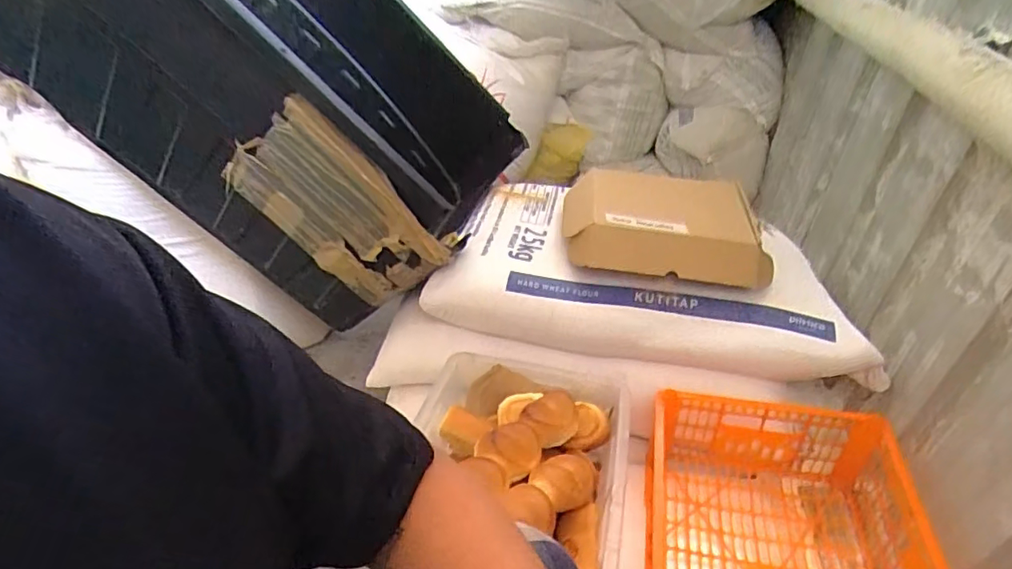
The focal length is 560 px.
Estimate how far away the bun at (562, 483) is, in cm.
71.4
